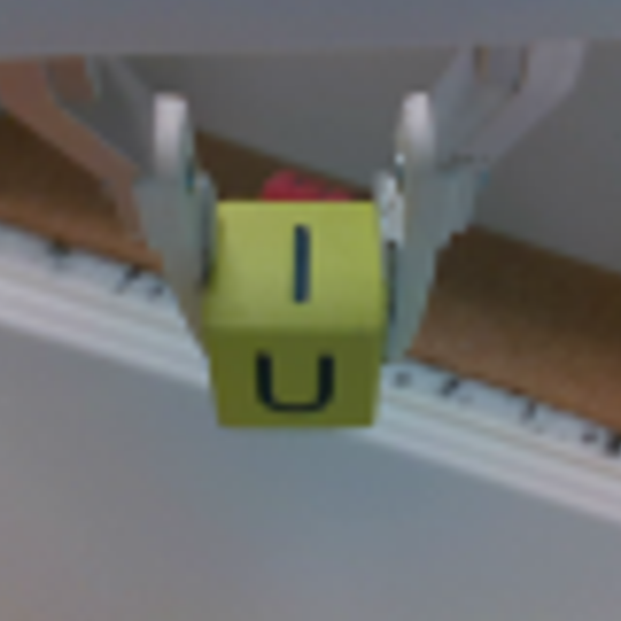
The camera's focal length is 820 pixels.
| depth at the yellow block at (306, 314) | 16.9 cm |
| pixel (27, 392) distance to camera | 26.5 cm |
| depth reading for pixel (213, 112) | 55.0 cm |
